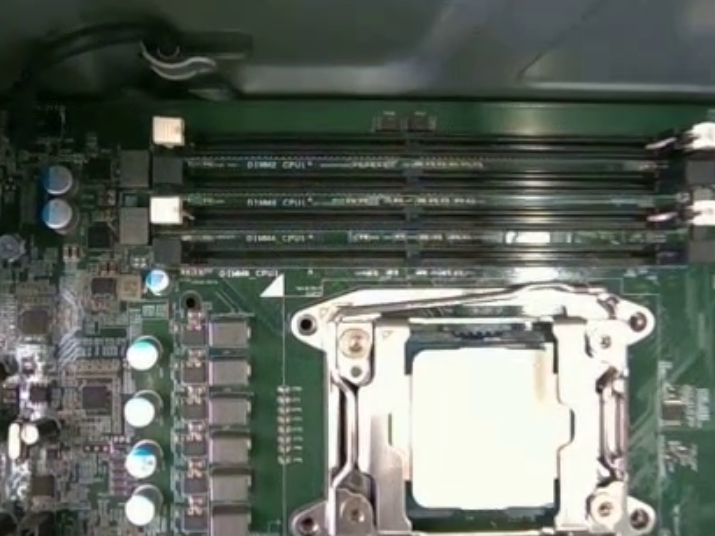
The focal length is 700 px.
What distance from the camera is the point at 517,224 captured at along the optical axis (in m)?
0.199

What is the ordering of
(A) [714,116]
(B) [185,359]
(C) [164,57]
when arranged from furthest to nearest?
(A) [714,116]
(B) [185,359]
(C) [164,57]

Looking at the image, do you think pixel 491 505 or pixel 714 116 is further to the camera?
pixel 714 116

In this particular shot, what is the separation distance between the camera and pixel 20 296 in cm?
18.4

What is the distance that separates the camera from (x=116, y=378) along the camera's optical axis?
18.6cm

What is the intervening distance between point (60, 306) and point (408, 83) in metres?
0.113

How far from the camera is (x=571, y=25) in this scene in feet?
0.512

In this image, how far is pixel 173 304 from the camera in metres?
0.188

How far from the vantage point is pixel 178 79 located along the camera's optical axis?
0.181 metres

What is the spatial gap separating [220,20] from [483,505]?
139 mm

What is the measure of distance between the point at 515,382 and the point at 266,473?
0.238 ft

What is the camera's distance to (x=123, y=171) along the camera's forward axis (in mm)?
185

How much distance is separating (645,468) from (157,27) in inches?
6.91

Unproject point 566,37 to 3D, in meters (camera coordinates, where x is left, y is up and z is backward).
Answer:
(-0.047, 0.052, -0.163)

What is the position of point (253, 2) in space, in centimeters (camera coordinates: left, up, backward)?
(2.2, 5.5, -14.5)

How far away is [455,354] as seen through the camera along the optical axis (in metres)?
0.189

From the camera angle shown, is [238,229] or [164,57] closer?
[164,57]

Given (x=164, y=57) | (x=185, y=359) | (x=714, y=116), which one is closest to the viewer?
(x=164, y=57)

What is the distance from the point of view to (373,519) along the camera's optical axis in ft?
0.614

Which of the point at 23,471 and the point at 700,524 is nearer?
the point at 23,471

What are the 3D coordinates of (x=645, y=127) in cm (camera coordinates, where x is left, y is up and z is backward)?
(-8.2, 4.0, -20.5)

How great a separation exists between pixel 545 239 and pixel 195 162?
10.0 cm
